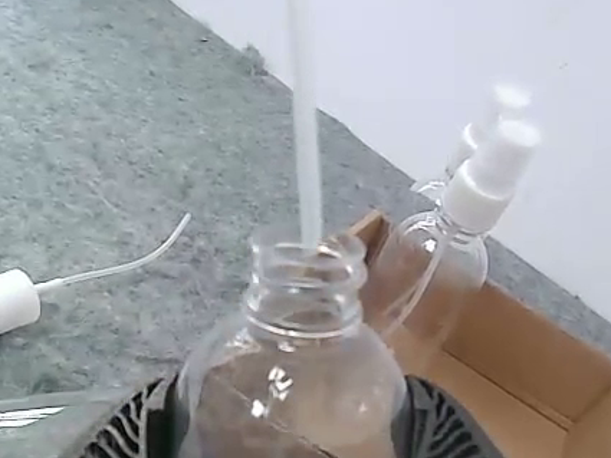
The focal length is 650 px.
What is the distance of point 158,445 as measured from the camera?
11.2cm

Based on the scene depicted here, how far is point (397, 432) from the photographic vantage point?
11.1 cm

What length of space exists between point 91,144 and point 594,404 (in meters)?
0.31

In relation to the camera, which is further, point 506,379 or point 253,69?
point 253,69

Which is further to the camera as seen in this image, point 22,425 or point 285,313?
point 22,425

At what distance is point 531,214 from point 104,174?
29.6 centimetres

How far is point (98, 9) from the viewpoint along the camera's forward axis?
54.3 centimetres

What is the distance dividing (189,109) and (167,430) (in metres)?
0.38

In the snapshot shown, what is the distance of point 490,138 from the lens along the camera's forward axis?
0.22 metres

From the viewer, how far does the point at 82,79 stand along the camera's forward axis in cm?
44.1

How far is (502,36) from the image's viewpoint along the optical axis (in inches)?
17.78

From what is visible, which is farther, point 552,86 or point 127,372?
point 552,86

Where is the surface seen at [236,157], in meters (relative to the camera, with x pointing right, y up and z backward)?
(-0.046, 0.048, -0.436)

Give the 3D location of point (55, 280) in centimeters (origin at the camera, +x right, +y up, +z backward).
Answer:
(-11.0, -2.3, -28.6)

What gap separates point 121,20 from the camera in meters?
0.54

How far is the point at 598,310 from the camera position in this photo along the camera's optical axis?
17.88 inches

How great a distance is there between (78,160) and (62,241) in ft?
0.24

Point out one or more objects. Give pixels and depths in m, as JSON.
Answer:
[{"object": "thin white tube", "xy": [301, 89], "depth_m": 0.550}]
